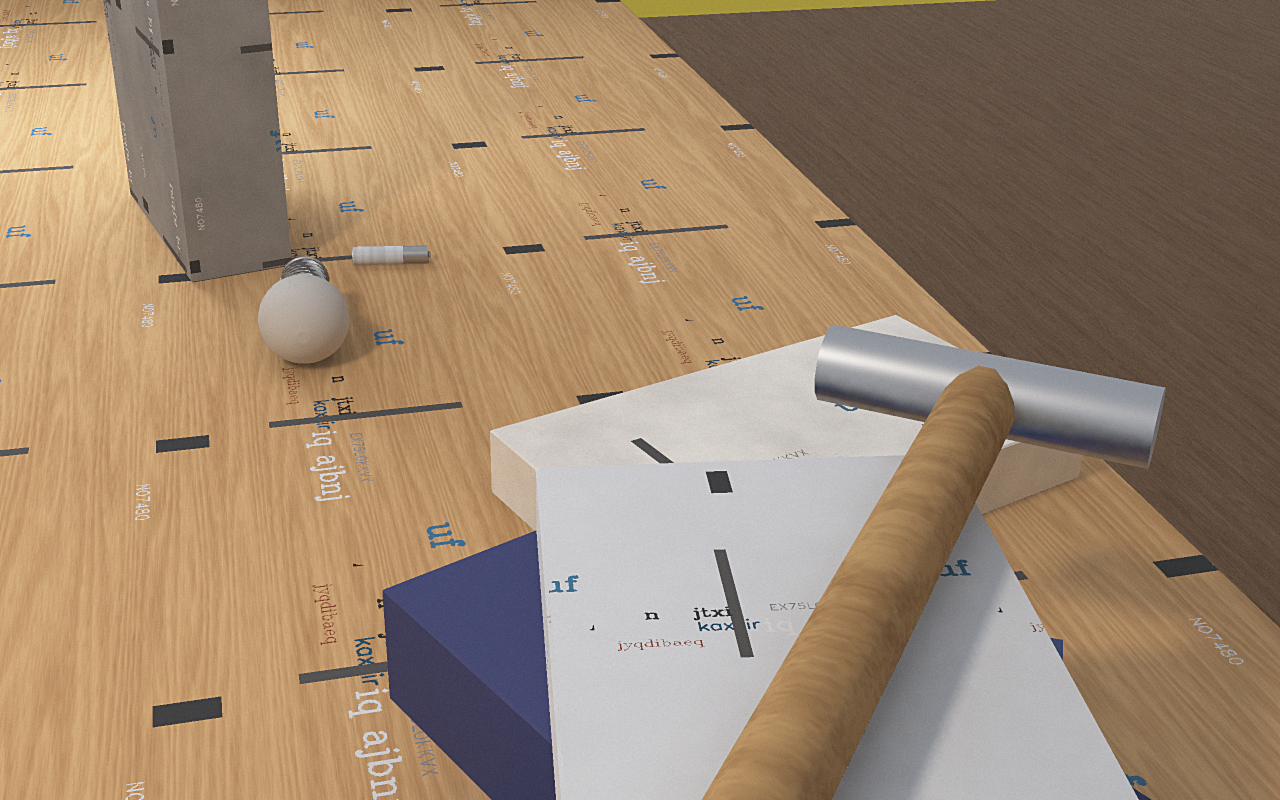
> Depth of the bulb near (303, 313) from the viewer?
782mm
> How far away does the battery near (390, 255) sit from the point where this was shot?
922mm
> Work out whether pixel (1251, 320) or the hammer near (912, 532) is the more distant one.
pixel (1251, 320)
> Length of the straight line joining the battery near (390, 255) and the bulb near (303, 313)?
148mm
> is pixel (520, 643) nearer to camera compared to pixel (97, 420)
yes
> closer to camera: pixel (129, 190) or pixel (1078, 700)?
pixel (1078, 700)
